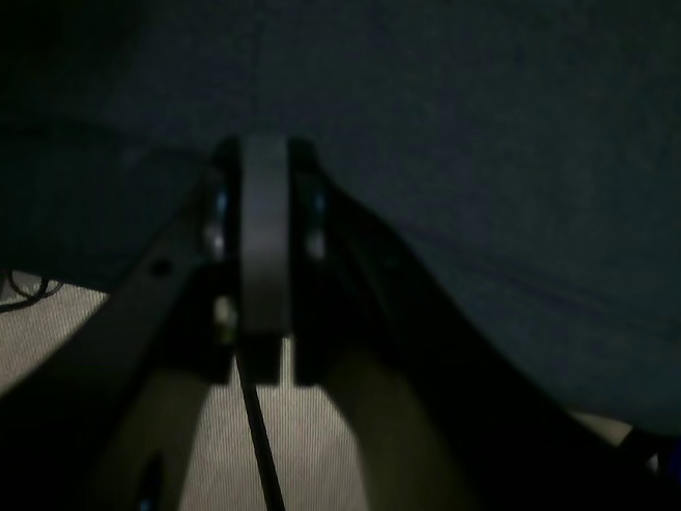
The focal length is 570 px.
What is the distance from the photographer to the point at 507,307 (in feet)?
0.806

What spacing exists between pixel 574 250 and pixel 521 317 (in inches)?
1.37

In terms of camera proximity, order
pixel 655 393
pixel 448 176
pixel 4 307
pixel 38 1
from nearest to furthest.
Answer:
pixel 38 1 < pixel 448 176 < pixel 655 393 < pixel 4 307

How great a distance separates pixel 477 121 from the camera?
20.6 cm

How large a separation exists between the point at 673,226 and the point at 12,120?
25.7 cm

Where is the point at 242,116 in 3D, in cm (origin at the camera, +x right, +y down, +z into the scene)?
(-3.2, -4.5, 17.9)

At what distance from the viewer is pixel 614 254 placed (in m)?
0.251

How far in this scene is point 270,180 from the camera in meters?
0.094

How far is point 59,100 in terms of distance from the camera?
0.526 feet

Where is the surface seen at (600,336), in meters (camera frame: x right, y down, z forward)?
(0.114, 0.035, 0.269)

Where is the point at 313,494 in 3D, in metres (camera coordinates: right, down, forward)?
(-0.061, 0.497, 1.212)

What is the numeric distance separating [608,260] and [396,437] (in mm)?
209

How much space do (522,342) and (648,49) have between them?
0.407ft

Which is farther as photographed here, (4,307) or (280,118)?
(4,307)

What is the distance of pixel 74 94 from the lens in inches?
6.33

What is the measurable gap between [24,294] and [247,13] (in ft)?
2.848

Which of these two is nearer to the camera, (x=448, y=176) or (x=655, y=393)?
(x=448, y=176)

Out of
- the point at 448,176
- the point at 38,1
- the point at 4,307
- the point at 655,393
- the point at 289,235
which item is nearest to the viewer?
the point at 289,235

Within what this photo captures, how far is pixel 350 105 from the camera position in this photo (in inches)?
7.44

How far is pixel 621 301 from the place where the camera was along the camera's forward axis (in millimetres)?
264

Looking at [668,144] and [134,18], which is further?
[668,144]

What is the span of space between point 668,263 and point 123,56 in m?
0.237

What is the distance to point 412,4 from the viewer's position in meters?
0.181
